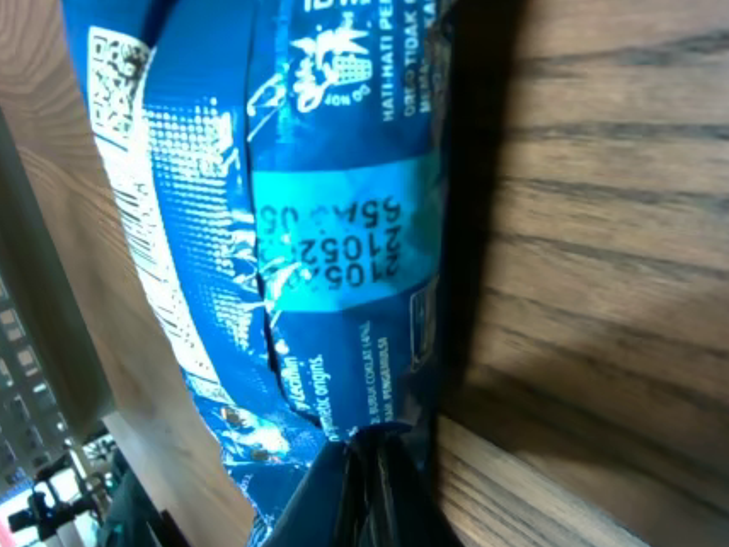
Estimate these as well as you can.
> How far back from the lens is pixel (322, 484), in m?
Pixel (322, 484) sits about 0.073 meters away.
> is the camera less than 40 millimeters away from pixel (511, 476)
No.
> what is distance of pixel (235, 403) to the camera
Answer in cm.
About 9.7 centimeters from the camera.
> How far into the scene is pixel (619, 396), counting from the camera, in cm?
The depth is 7.1 centimeters.
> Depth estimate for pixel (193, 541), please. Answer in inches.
About 18.2 inches from the camera.
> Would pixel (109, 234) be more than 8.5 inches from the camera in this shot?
Yes.
